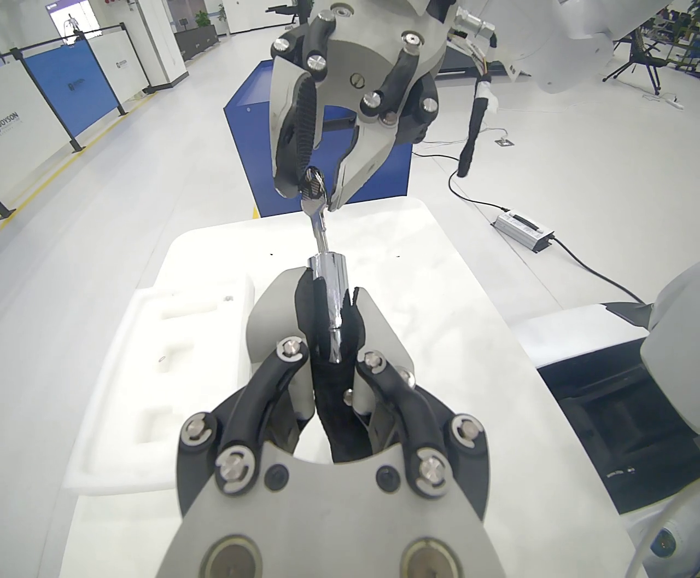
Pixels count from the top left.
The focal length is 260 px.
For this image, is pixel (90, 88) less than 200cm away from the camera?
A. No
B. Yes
A
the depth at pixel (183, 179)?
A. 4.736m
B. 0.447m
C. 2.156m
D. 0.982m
C
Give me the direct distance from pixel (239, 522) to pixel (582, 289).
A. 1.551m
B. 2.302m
A
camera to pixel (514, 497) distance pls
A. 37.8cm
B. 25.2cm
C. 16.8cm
B
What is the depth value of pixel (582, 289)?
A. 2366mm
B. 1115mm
B
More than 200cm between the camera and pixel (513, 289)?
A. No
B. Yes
A
